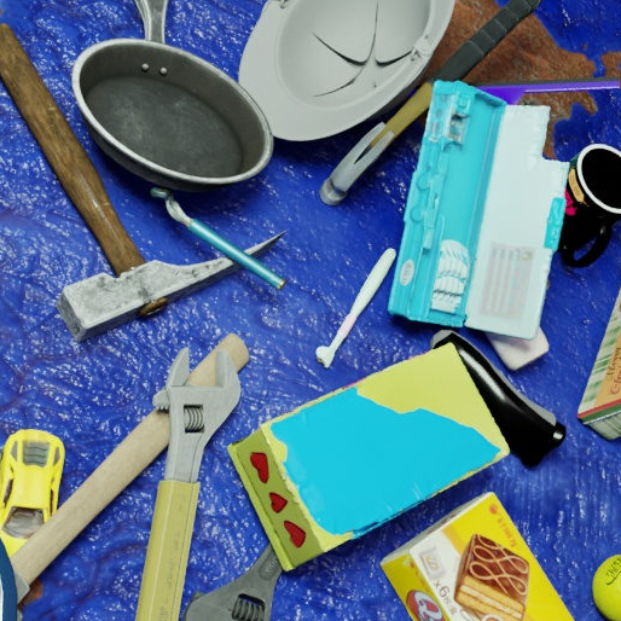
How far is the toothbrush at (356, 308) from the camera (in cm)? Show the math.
Opposite edges: (392, 248), (319, 363)
Real size across the line of sight ≈ 13.1 cm
Size in pixels = √((392 - 319)² + (363 - 248)²) = 136 px
Focal length ≈ 1110 px
Depth = focal length × real size / size in pixels = 1110 × 13.1 / 136 = 106.9 cm
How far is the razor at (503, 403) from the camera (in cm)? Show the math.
Opposite edges: (434, 334), (550, 450)
Real size across the line of sight ≈ 15.9 cm
Size in pixels = √((550 - 434)² + (450 - 334)²) = 164 px
Depth = focal length × real size / size in pixels = 1110 × 15.9 / 164 = 107.6 cm
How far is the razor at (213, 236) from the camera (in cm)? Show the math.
Opposite edges: (151, 189), (280, 289)
Real size across the line of sight ≈ 14.5 cm
Size in pixels = √((280 - 151)² + (289 - 189)²) = 163 px
Depth = focal length × real size / size in pixels = 1110 × 14.5 / 163 = 98.7 cm
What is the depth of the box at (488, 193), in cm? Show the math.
Opposite edges: (490, 93), (440, 326)
Real size across the line of sight ≈ 22.3 cm
Size in pixels = √((490 - 440)² + (326 - 93)²) = 238 px
Depth = focal length × real size / size in pixels = 1110 × 22.3 / 238 = 104.0 cm
